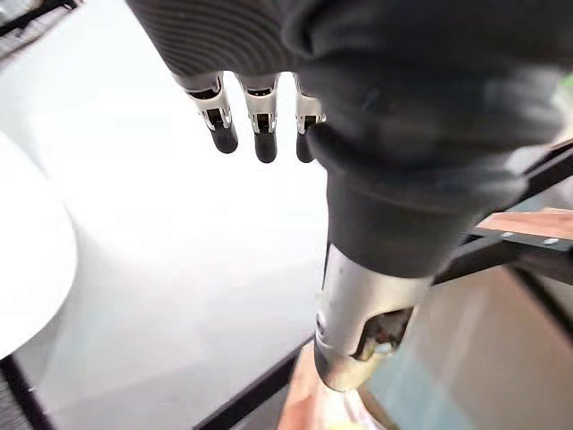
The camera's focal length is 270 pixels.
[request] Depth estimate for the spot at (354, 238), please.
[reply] ~7.0 cm
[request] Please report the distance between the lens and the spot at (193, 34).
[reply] ~7.4 cm
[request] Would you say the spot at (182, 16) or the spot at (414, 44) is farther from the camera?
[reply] the spot at (182, 16)
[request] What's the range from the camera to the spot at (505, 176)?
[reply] ~5.6 cm
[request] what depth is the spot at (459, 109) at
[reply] ~4.8 cm
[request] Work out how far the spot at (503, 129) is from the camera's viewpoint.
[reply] ~4.9 cm
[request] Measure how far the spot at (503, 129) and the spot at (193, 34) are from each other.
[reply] ~7.8 cm
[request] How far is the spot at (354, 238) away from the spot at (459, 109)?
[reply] ~3.5 cm
